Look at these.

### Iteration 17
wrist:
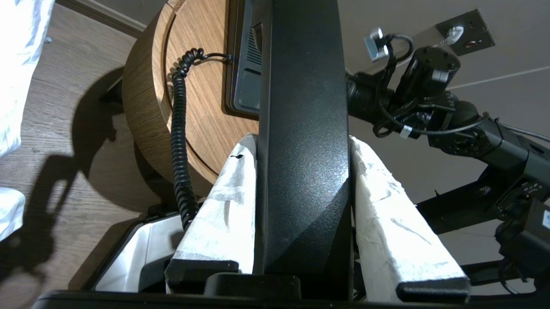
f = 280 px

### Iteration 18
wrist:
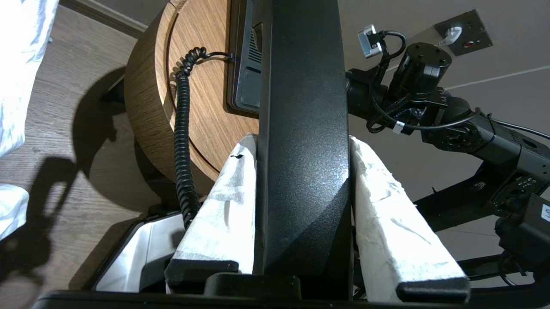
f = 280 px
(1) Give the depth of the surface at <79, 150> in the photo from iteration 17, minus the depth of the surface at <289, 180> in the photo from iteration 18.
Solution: 27.1 inches
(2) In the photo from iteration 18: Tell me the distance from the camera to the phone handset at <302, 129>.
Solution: approx. 4.0 inches
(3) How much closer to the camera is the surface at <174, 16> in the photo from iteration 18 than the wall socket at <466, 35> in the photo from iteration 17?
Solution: 12.7 inches
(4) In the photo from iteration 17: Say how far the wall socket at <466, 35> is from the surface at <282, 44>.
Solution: approx. 32.4 inches
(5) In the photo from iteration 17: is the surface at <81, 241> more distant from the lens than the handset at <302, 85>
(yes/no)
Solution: yes
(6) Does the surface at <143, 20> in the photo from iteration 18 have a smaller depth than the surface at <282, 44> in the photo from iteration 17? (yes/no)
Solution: no
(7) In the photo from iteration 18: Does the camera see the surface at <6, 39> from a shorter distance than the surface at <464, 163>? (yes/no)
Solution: yes
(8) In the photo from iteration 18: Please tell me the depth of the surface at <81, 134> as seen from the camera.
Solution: approx. 31.0 inches
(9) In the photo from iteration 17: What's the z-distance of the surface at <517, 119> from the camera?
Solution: approx. 30.3 inches
